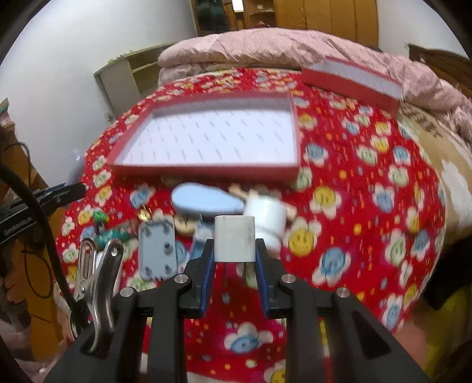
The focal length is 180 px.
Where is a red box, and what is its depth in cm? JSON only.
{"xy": [206, 169], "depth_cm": 20.1}
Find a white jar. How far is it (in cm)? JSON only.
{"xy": [267, 214], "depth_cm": 14.9}
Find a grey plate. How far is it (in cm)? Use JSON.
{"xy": [157, 250], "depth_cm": 17.6}
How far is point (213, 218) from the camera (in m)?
0.180
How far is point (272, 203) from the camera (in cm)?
15.3
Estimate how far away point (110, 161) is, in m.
0.240
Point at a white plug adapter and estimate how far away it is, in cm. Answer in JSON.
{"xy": [234, 238], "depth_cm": 10.8}
